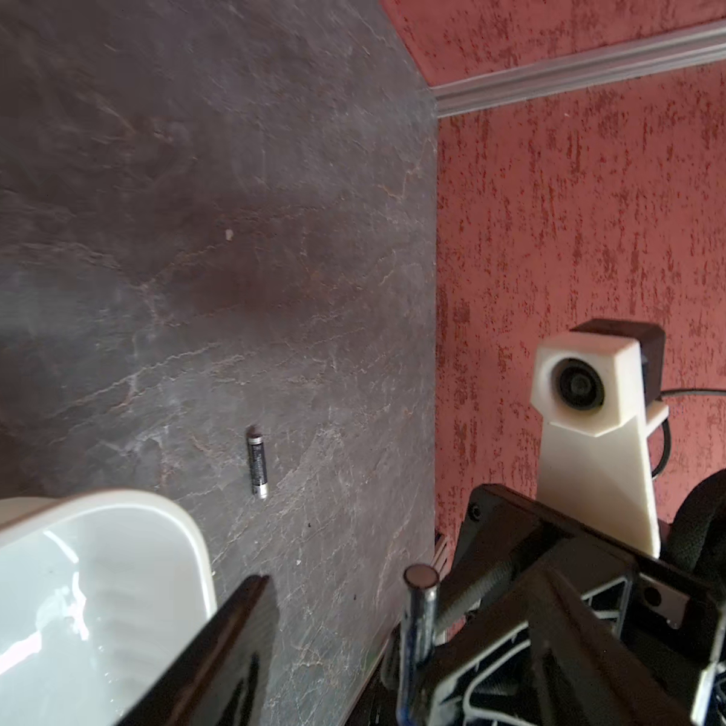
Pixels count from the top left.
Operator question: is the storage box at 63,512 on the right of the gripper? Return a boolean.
False
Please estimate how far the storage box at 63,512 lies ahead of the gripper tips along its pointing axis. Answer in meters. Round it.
0.03 meters
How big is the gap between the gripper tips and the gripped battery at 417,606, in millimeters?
11 millimeters
